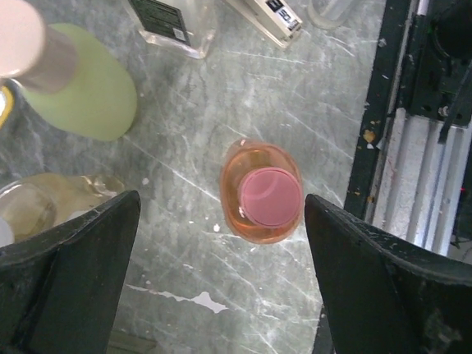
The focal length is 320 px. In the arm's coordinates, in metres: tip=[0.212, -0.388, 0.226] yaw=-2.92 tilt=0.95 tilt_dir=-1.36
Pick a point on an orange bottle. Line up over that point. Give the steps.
Orange bottle: pixel (260, 179)
Spot straight below the gripper: (226, 196)
Gap right in the picture ≈ 0.017 m
Gap up in the picture ≈ 0.010 m
Picture right, in the arm's axes = (cos(yaw), sin(yaw)) = (cos(-2.92), sin(-2.92)) = (-0.976, -0.220)
Picture up, in the arm's axes = (-sin(yaw), cos(yaw)) = (0.220, -0.976)
Move = gap right × picture right + gap up × picture up = 0.017 × (-0.976, -0.220) + 0.010 × (0.220, -0.976) = (-0.014, -0.013) m
New position = tip + move = (0.212, -0.388) + (-0.014, -0.013) = (0.198, -0.401) m
Length of the move = √((-0.014)² + (-0.013)²) = 0.019 m
Lined up before the move (within 0.02 m)? 0.019 < 0.02, so yes
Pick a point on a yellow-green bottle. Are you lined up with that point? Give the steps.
Yellow-green bottle: pixel (72, 80)
Spot straight below the gripper: (226, 196)
Gap right in the picture ≈ -0.109 m
Gap up in the picture ≈ 0.081 m
Picture right, in the arm's axes = (cos(yaw), sin(yaw)) = (cos(-2.92), sin(-2.92)) = (-0.976, -0.220)
Picture up, in the arm's axes = (-sin(yaw), cos(yaw)) = (0.220, -0.976)
Move = gap right × picture right + gap up × picture up = -0.109 × (-0.976, -0.220) + 0.081 × (0.220, -0.976) = (0.124, -0.055) m
New position = tip + move = (0.212, -0.388) + (0.124, -0.055) = (0.336, -0.443) m
Length of the move = √(0.124² + (-0.055)²) = 0.136 m
Lined up (within 0.02 m)? 0.136 ≥ 0.02, so no
